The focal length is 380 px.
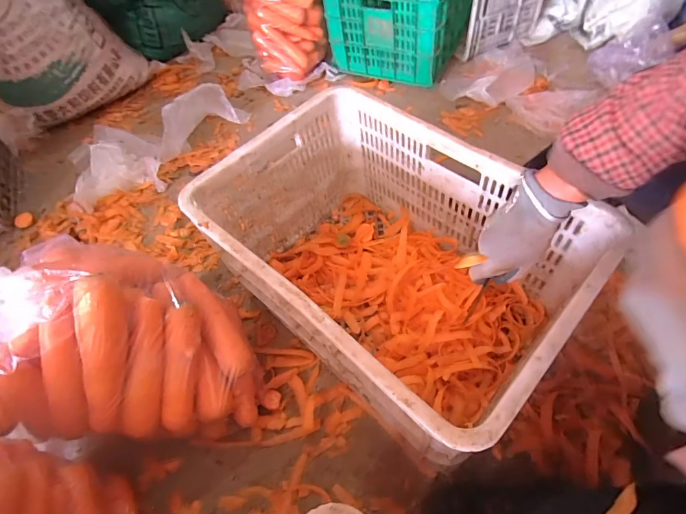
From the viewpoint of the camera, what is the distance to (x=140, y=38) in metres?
1.23

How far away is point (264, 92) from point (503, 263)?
39.13 inches

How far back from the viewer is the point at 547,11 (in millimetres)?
1156

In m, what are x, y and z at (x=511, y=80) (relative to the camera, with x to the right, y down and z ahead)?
(0.438, -0.457, 0.961)

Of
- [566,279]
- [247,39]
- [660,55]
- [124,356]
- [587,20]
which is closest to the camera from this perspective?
[124,356]

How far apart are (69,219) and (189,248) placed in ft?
0.96

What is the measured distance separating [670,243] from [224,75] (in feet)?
4.34

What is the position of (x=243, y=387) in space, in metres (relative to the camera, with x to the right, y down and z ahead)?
(-0.154, 0.205, 0.615)

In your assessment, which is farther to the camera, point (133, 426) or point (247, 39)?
point (247, 39)

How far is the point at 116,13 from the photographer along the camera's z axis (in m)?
1.17

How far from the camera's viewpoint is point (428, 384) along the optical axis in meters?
0.59

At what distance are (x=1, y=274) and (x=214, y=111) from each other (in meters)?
0.69

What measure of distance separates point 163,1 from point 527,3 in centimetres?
109.2

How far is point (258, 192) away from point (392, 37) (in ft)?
2.14

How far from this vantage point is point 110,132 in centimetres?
96.7

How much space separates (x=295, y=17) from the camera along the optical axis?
1.05 m

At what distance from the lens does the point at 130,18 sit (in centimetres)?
118.6

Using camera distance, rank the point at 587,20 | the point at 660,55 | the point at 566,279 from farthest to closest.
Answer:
the point at 587,20 > the point at 660,55 > the point at 566,279

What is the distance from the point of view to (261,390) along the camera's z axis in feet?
2.13

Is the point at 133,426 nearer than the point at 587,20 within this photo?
Yes

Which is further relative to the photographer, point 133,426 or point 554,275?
point 554,275

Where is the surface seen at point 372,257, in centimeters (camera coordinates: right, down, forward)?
(6.0, 0.0, 74.8)

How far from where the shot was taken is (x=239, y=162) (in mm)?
612
